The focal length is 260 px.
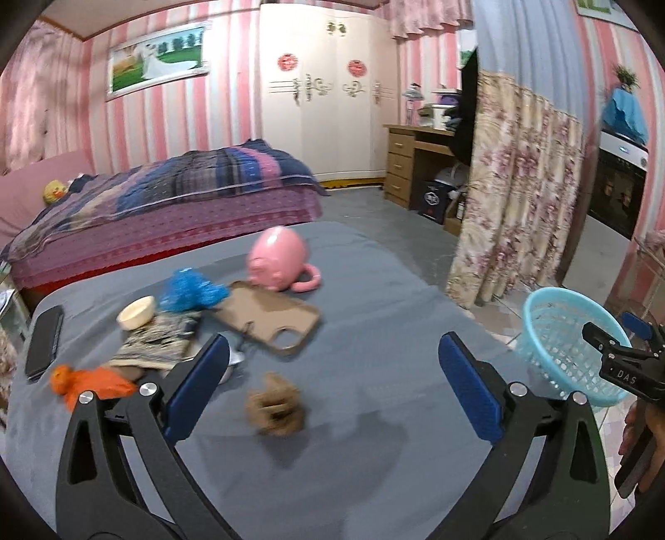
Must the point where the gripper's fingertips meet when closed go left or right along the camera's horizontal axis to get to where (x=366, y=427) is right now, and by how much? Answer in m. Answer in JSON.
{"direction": "right", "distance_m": 0.030}

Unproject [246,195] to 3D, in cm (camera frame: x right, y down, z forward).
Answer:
(-38.9, -31.4, 109.8)

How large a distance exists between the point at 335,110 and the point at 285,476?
2.809 m

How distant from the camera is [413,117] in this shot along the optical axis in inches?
87.81

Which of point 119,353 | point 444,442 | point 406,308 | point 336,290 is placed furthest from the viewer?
point 336,290

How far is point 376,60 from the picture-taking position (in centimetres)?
217.2

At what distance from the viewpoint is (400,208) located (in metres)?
2.181

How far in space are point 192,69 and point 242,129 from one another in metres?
1.034

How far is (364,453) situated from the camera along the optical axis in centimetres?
16.6

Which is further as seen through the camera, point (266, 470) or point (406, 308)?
point (406, 308)

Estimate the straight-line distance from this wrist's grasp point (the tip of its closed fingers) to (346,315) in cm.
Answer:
18.3

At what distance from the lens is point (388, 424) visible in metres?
0.188

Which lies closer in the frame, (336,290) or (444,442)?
(444,442)

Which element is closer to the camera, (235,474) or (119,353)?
(235,474)

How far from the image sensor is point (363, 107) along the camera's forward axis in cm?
241.8

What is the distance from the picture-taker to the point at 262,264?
0.320 meters

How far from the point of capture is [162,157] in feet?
7.648

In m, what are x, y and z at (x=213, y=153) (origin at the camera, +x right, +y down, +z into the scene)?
(-1.003, -0.933, 1.855)

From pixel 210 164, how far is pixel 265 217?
46.5 centimetres

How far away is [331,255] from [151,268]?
1.091 feet

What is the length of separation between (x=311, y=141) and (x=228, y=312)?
8.150 feet

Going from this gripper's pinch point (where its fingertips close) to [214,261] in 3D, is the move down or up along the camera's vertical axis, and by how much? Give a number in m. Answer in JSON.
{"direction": "up", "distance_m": 0.039}

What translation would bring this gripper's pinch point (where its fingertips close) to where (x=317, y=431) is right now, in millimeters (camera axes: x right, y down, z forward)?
(-12, 107, 54)

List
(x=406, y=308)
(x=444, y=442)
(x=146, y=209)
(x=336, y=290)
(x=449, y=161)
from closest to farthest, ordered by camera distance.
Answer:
(x=444, y=442) → (x=406, y=308) → (x=336, y=290) → (x=146, y=209) → (x=449, y=161)

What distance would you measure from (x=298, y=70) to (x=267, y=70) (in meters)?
0.308

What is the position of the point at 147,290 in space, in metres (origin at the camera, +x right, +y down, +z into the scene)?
(-0.274, 0.040, 0.310)

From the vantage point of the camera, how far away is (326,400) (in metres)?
0.212
